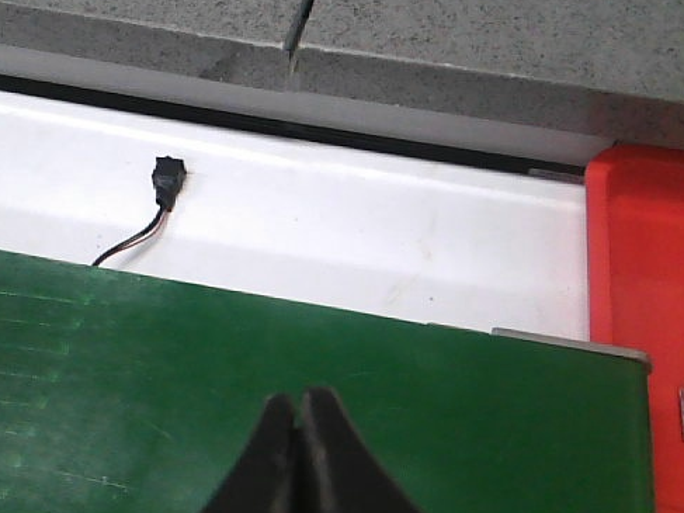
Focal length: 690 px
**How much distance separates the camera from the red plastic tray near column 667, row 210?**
48.0 cm.

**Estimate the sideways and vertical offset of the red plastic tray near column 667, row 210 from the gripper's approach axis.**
25.2 cm to the right, 6.7 cm down.

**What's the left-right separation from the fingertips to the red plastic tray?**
25.2 cm to the right.

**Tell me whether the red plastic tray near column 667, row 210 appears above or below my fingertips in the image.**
Above.

